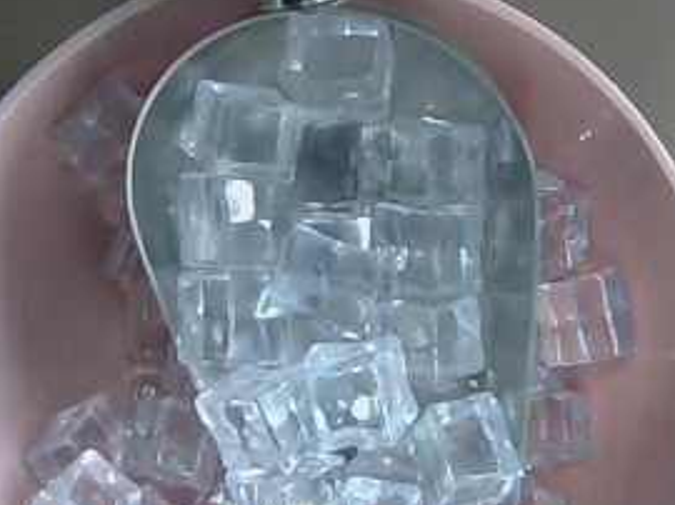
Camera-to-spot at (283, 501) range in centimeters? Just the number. 29.0
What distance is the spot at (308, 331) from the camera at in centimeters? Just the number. 28.6
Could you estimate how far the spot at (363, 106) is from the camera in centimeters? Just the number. 27.6
